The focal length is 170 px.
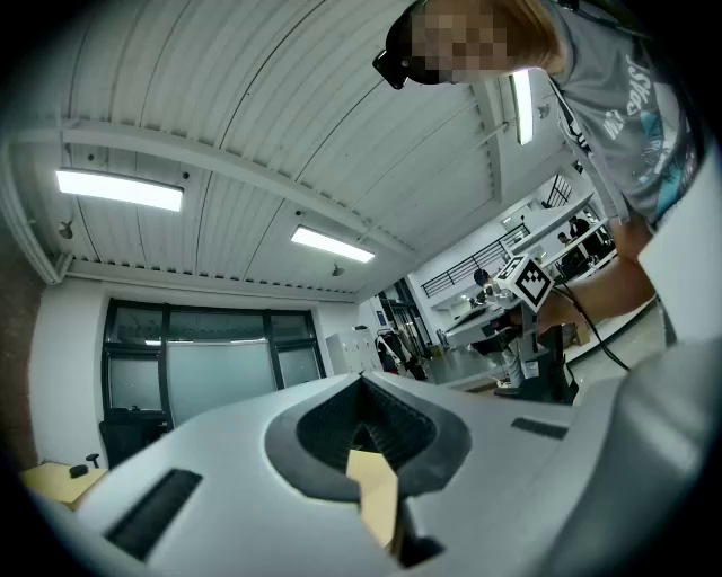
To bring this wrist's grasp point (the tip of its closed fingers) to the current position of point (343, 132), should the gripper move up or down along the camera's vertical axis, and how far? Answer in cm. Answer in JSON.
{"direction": "up", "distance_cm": 141.7}

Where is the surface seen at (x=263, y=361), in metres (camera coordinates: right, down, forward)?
(-1.745, 1.286, 2.620)

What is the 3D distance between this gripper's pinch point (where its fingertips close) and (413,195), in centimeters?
246.6

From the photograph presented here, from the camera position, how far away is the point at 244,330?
258.8cm

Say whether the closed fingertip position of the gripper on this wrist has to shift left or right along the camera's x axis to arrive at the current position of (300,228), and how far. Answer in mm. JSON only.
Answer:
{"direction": "left", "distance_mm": 617}

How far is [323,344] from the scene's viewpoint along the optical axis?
3.24m

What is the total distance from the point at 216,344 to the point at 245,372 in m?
0.67

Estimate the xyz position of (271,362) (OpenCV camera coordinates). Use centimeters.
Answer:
(-163.5, 133.1, 270.3)

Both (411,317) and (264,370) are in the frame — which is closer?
(264,370)

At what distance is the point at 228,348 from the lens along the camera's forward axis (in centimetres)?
228.9

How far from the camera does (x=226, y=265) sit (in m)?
1.85

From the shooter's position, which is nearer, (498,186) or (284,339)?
(498,186)

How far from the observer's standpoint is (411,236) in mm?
2880

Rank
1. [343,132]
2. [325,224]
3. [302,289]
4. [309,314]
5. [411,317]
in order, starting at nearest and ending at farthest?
1. [343,132]
2. [325,224]
3. [302,289]
4. [309,314]
5. [411,317]

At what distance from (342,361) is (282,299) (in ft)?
5.19

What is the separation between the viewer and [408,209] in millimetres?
2275

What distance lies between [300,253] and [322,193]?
917 mm

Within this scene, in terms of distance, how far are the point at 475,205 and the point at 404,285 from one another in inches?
105.29

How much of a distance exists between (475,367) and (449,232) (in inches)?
119.46

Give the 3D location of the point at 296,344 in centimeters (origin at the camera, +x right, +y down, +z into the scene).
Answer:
(-131.6, 111.3, 316.6)

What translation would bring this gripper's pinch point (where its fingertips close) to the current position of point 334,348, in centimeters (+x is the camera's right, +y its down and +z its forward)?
(-52.2, 106.8, 291.9)

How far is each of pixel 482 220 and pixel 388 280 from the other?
2249 millimetres

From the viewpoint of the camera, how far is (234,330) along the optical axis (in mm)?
2509

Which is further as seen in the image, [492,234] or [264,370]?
[492,234]

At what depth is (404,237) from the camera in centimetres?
283.2

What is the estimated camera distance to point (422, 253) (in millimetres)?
3335

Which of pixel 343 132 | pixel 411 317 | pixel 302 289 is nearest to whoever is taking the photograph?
pixel 343 132
